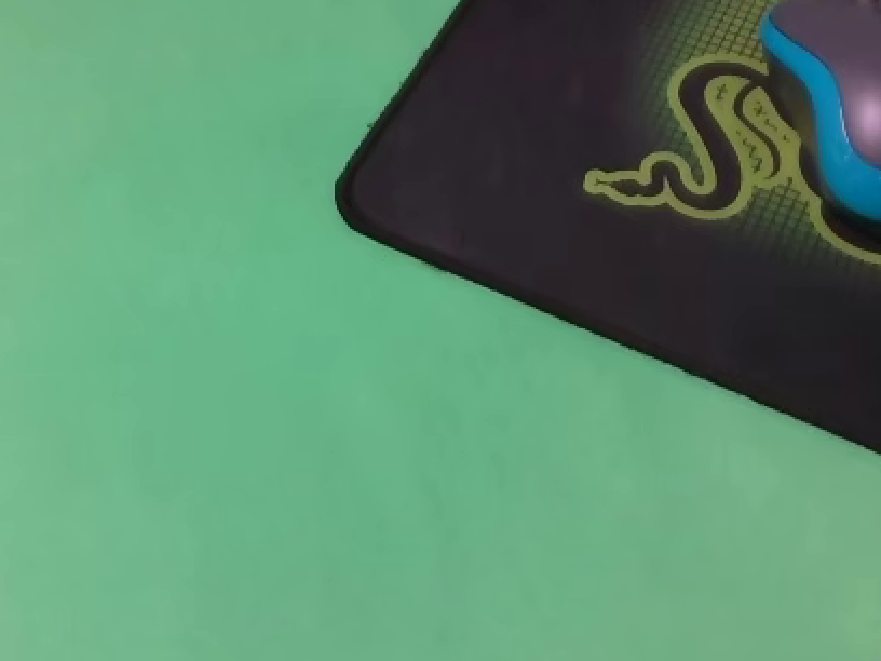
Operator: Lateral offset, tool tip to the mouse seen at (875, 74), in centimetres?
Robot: 16.9 centimetres right.
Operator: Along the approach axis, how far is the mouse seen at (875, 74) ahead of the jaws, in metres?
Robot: Around 0.286 metres.
